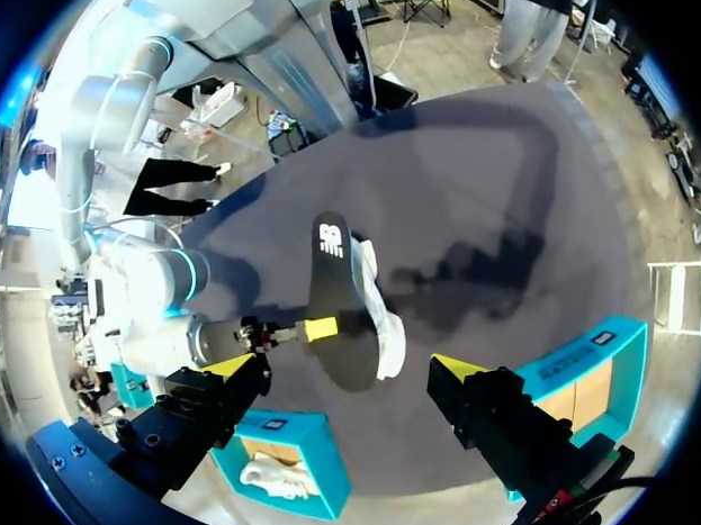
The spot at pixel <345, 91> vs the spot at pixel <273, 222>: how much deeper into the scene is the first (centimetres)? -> 18.5 cm.
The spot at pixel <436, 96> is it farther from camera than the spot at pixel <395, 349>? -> Yes.
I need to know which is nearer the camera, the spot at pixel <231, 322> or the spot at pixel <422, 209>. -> The spot at pixel <231, 322>.
